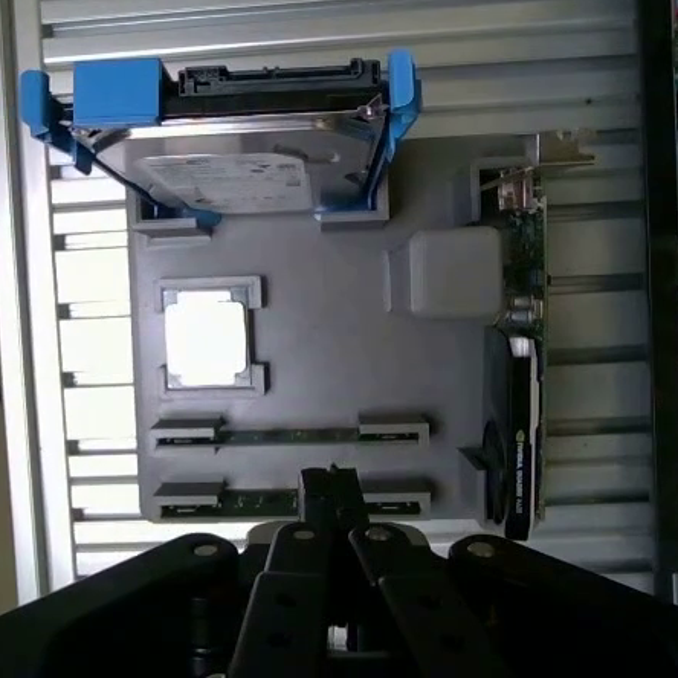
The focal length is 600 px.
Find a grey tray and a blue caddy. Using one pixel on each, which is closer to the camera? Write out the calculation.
Grey tray: at (315, 342), depth: about 32.8 cm
Blue caddy: at (118, 98), depth: about 17.6 cm
Compare the depths: 17.6 < 32.8
Answer: blue caddy
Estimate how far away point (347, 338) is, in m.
0.327
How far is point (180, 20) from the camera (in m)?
0.336
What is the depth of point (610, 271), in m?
0.324
